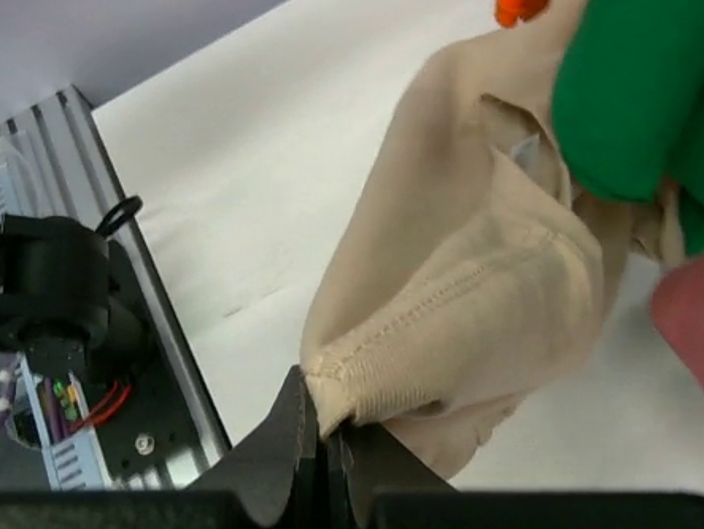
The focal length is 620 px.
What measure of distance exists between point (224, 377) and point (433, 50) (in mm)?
338

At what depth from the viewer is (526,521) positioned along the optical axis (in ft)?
0.108

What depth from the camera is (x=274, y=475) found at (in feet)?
0.267

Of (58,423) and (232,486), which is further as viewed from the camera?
(58,423)

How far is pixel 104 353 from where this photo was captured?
426 mm

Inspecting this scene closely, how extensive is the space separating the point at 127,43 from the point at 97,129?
10.0cm

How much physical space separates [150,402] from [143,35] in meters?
0.389

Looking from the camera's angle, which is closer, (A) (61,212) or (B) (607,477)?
(B) (607,477)

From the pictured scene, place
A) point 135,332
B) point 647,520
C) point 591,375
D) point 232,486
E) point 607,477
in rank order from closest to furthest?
point 647,520 < point 232,486 < point 607,477 < point 591,375 < point 135,332

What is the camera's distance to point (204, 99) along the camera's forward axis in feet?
1.953

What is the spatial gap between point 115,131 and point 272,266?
235mm

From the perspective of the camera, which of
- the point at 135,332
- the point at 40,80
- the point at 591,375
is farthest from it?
the point at 40,80

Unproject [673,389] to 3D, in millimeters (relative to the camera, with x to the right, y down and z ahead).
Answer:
(205, 81, 399)

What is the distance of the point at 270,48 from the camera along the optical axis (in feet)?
1.992

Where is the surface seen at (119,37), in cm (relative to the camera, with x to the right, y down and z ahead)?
(-23.4, -22.9, 62.9)

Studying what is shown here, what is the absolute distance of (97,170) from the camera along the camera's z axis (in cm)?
58.2

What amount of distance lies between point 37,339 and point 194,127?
279 mm

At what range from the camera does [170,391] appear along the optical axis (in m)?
0.458

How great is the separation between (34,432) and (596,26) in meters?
0.470

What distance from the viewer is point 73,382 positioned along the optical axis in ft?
1.598

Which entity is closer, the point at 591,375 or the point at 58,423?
the point at 591,375

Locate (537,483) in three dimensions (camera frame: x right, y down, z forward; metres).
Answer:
(0.117, 0.139, 0.389)

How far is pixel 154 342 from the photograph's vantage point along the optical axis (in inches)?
18.89
